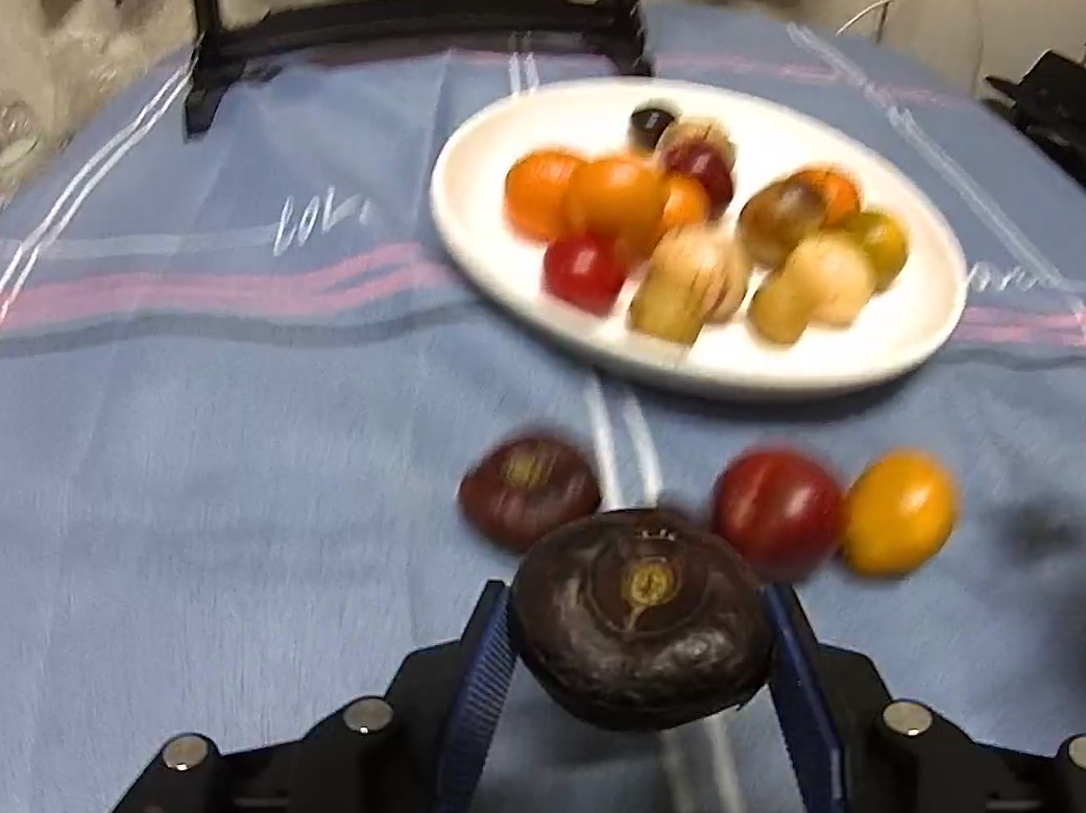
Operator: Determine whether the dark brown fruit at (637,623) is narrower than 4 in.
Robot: Yes.
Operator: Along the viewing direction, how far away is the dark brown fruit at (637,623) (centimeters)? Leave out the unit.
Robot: 10.5
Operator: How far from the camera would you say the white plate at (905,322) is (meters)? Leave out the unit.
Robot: 0.273
